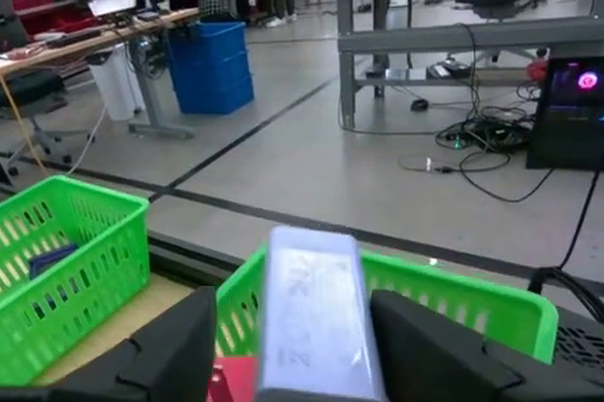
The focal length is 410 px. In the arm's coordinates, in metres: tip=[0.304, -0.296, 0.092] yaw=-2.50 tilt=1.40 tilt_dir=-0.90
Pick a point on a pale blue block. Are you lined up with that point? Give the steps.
Pale blue block: pixel (313, 324)
Going straight down, the gripper lands at: (290, 302)
Offset right in the picture ≈ 0.004 m
Offset up in the picture ≈ -0.019 m
Picture right, in the arm's axes = (cos(yaw), sin(yaw)) = (cos(-2.50), sin(-2.50)) = (-0.801, -0.598)
Picture up, in the arm's axes = (-sin(yaw), cos(yaw)) = (0.598, -0.801)
Move = offset right × picture right + offset up × picture up = 0.004 × (-0.801, -0.598) + (-0.019) × (0.598, -0.801) = (-0.015, 0.013) m
Target = tip + move = (0.304, -0.296) + (-0.015, 0.013) = (0.289, -0.283) m
Length of the move = √((-0.015)² + 0.013²) = 0.01985 m
Lined up (within 0.02 m)? 0.01985 < 0.02, so yes
